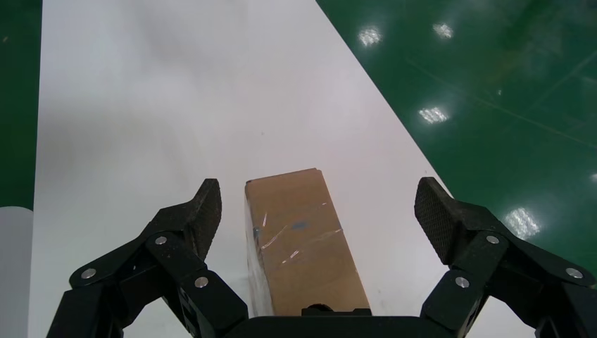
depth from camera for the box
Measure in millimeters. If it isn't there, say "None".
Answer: Roughly 186 millimeters
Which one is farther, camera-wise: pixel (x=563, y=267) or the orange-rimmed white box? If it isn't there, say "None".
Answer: None
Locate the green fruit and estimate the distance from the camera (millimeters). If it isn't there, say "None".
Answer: None
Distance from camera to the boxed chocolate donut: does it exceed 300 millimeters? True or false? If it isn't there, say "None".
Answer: None
